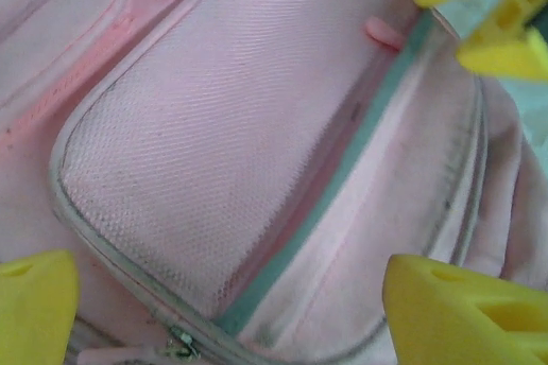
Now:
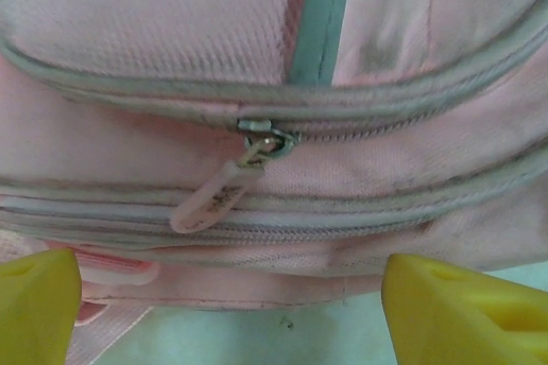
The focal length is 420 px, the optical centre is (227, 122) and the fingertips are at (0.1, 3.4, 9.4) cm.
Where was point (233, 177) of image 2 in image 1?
[150, 359]
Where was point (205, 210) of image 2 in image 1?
[111, 364]
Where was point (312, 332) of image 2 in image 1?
out of view
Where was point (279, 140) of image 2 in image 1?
[189, 352]
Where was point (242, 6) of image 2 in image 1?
[210, 253]
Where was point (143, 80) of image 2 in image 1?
[135, 265]
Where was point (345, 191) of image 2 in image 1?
out of view
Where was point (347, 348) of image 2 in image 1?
out of view
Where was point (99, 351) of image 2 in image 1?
out of view
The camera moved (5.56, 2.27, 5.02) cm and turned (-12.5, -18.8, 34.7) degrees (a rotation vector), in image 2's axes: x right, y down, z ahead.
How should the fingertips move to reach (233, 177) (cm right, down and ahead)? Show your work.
In image 1: (150, 359)
Lens distortion: small
Corrected for the turn = (150, 359) rotated by (12.5, 18.8, -34.7) degrees = (398, 223)
Shift in x = 398 - 233 = 165 px
Pixels from centre = 398 - 227 = 171 px
Depth = (focal length * move right - pixels from centre * move ahead) / shift = (420 * 5.56 - 171 * 5.02) / 165 = (2335.2 - 858.42) / 165 = 1476.78 / 165 = 9.0 cm
Right of the camera = (x - centre x) * depth / focal length = (233 - 227) * 9.0 / 420 = 0.1 cm
Down from the camera = (y - centre y) * depth / focal length = (177 - 122) * 9.0 / 420 = 1.2 cm
Offset = (right, down, depth) - fingertips = (0.1, 1.2, 9.0) - (0.1, 3.4, 9.4) = (0.0, -2.2, -0.4) cm
Between the fingers? no
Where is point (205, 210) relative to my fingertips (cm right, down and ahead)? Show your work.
In image 1: (111, 364)
Lens distortion: small
Corrected for the turn = (111, 364) rotated by (12.5, 18.8, -34.7) degrees = (367, 242)
Shift in x = 367 - 205 = 162 px
Pixels from centre = 367 - 227 = 140 px
Depth = (focal length * move right - pixels from centre * move ahead) / shift = (420 * 5.56 - 140 * 5.02) / 162 = (2335.2 - 702.8) / 162 = 1632.4 / 162 = 10.1 cm
Right of the camera = (x - centre x) * depth / focal length = (205 - 227) * 10.1 / 420 = -0.5 cm
Down from the camera = (y - centre y) * depth / focal length = (210 - 122) * 10.1 / 420 = 2.1 cm
Offset = (right, down, depth) - fingertips = (-0.5, 2.1, 10.1) - (0.1, 3.4, 9.4) = (-0.6, -1.3, 0.7) cm
Between the fingers? maybe
